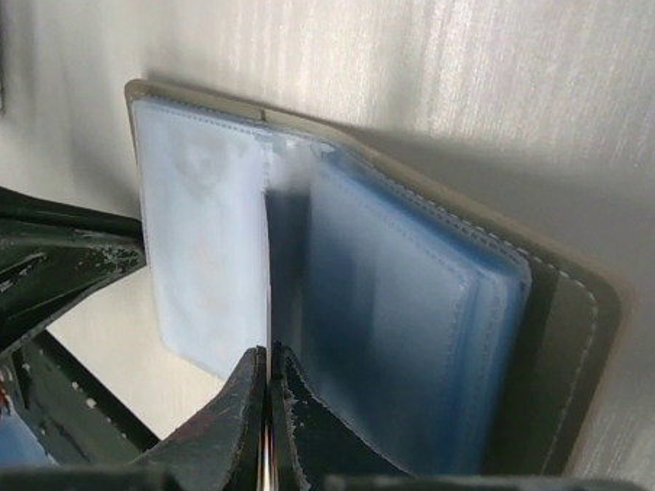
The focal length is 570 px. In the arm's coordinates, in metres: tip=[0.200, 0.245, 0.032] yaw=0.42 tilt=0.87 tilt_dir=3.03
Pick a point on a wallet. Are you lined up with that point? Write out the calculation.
Wallet: at (451, 333)
Going straight down, the gripper lands at: (323, 329)
Error right in the picture ~ 0.047 m
Error up in the picture ~ 0.028 m
Picture right, in the arm's axes = (cos(yaw), sin(yaw)) = (cos(0.42), sin(0.42)) = (0.913, 0.408)
Picture up, in the arm's axes = (-sin(yaw), cos(yaw)) = (-0.408, 0.913)
Move = error right * picture right + error up * picture up = 0.047 * (0.913, 0.408) + 0.028 * (-0.408, 0.913) = (0.031, 0.045) m
New position = tip + move = (0.200, 0.245) + (0.031, 0.045) = (0.231, 0.290) m
Length of the move = sqrt(0.031**2 + 0.045**2) = 0.055 m
Lined up (within 0.02 m)? 0.055 >= 0.02, so no
